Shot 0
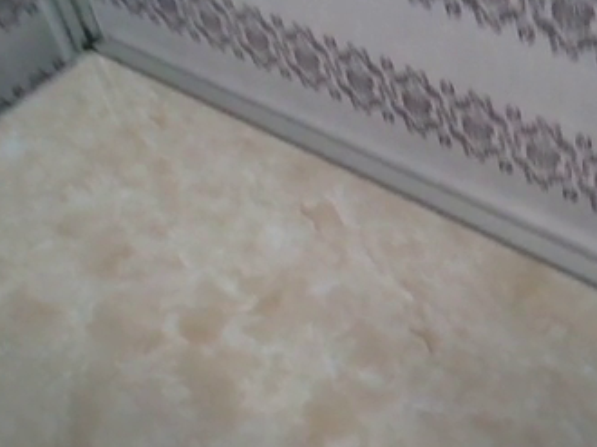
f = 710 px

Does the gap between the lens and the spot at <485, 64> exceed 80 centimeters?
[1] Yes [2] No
2
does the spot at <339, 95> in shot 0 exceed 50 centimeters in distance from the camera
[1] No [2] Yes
2
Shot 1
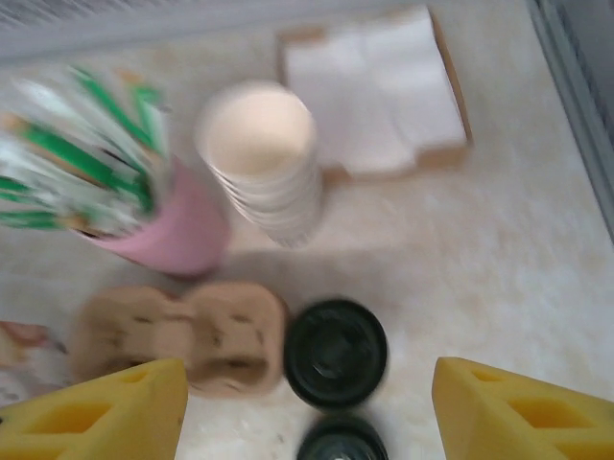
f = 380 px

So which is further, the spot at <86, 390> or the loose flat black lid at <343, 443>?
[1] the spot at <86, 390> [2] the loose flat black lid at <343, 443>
2
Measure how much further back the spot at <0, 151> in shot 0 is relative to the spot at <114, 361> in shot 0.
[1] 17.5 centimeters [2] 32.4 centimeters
1
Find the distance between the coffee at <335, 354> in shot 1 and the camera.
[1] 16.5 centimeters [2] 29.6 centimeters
2
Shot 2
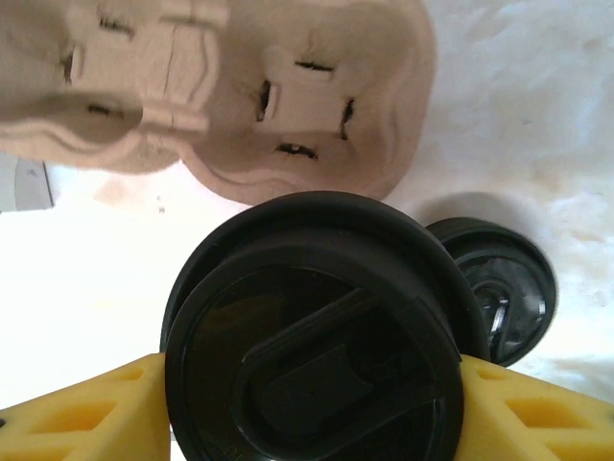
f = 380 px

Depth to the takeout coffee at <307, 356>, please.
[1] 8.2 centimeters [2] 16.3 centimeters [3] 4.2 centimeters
1
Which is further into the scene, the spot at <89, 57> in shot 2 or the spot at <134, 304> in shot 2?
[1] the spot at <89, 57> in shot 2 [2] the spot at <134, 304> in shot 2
2
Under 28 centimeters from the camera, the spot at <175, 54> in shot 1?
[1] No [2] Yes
1
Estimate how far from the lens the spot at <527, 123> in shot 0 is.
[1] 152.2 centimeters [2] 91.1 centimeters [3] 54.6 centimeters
3
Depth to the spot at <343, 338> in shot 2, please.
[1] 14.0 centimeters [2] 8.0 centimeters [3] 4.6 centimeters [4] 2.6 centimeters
2
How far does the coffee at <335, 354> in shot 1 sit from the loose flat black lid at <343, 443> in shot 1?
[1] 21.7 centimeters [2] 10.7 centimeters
2
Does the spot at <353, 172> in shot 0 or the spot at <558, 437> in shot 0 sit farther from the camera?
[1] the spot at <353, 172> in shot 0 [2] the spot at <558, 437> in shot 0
1
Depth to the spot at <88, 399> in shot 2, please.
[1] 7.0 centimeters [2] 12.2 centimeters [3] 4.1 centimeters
1
